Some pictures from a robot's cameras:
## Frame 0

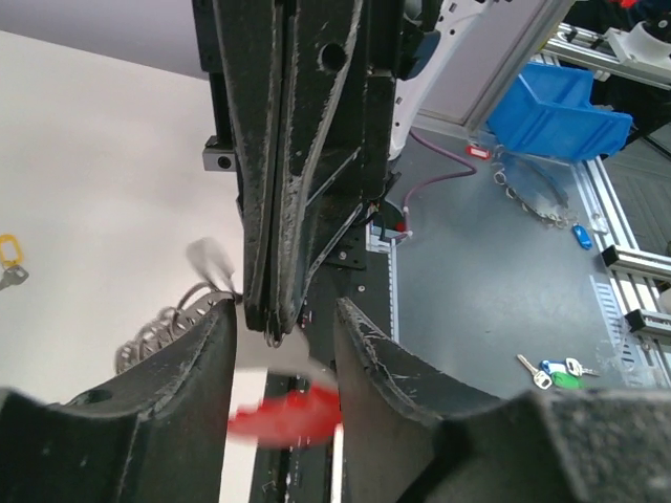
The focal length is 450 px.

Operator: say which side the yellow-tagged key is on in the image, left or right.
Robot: left
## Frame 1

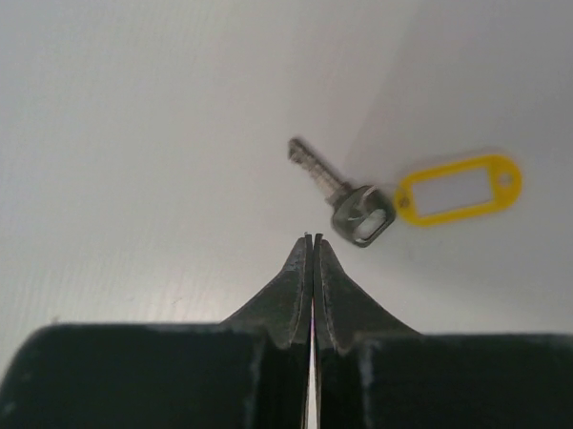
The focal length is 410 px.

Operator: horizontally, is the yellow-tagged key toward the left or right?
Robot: right
